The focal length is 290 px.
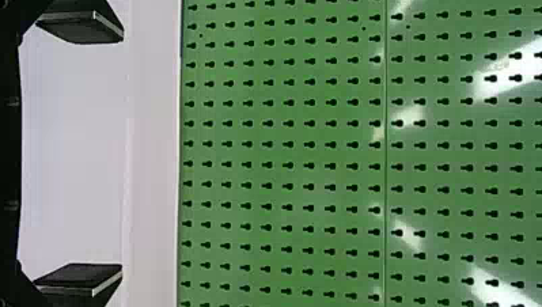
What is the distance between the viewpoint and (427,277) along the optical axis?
0.671 metres

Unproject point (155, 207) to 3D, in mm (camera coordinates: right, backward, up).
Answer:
(-256, -646, -119)

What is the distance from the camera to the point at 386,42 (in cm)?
70.2

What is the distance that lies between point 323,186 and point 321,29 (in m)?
0.386

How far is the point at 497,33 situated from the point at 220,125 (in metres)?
0.683

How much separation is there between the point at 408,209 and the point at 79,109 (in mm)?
693

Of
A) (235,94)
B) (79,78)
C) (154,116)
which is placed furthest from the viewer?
(235,94)

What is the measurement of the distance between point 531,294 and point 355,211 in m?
0.410

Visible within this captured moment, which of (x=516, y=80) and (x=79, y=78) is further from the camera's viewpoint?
(x=516, y=80)

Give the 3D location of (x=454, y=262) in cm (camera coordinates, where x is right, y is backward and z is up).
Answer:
(41.6, -66.5, -24.8)

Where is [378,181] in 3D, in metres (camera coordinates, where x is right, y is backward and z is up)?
(0.252, -0.692, -0.065)

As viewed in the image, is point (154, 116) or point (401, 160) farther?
point (401, 160)

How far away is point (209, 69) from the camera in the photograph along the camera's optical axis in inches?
29.62

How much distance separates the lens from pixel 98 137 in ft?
1.590

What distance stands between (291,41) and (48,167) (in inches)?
22.69

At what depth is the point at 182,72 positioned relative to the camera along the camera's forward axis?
75.7cm

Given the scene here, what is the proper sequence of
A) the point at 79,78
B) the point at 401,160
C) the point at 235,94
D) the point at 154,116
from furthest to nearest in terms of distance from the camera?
the point at 235,94, the point at 401,160, the point at 154,116, the point at 79,78

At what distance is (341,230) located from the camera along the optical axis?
0.698 meters

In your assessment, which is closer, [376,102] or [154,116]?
[154,116]

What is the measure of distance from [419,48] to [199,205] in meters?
0.657

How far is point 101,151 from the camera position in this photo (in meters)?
0.489

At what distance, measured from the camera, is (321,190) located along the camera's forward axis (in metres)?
0.707

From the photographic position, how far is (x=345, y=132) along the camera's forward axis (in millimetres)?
705
